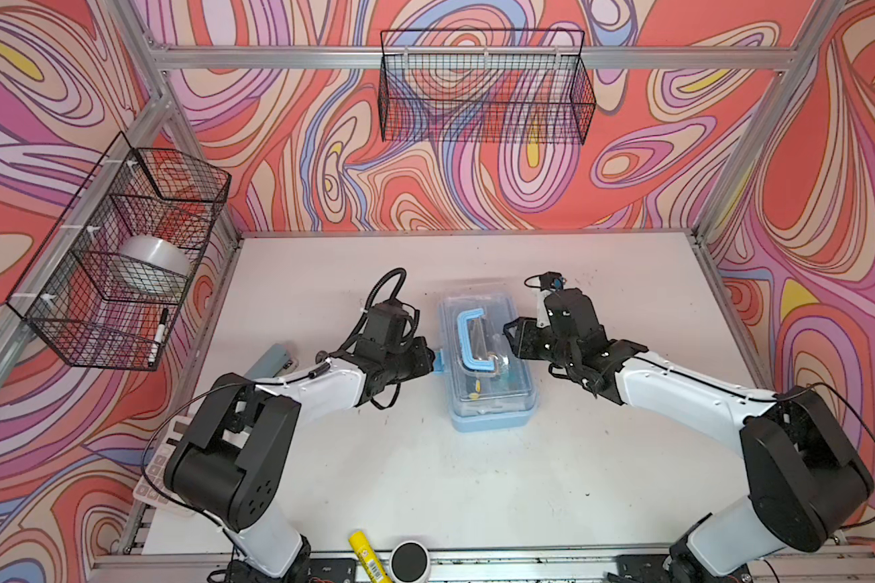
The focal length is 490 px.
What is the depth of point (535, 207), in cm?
122.8
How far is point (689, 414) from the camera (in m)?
0.55
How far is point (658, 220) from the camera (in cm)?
127.7
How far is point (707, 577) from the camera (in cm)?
64.1
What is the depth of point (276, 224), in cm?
125.1
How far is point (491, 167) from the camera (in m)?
1.14
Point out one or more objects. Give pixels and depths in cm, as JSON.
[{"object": "yellow glue stick", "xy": [359, 539], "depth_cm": 77.2}, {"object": "black white tape roll", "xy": [410, 564], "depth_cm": 72.1}, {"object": "grey duct tape roll", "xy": [161, 252], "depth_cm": 75.1}]
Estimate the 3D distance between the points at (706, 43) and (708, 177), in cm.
33.8
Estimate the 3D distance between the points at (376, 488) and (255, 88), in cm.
80.4
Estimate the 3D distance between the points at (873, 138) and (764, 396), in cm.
55.8
